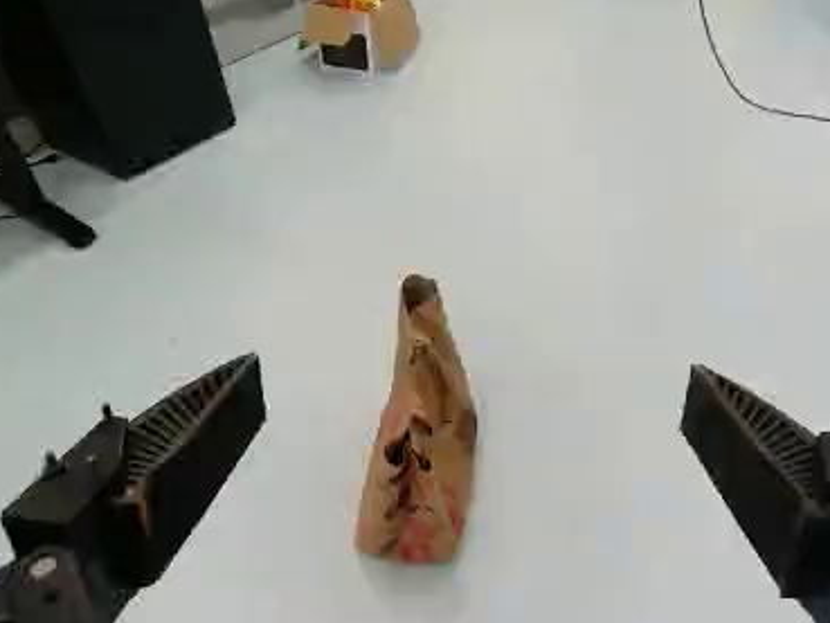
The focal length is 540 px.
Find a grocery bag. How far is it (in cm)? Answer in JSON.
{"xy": [419, 457], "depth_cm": 78.4}
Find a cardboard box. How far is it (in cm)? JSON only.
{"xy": [367, 30], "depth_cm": 223.4}
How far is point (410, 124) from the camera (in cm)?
203.9
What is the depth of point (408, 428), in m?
0.732
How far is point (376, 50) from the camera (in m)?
2.340
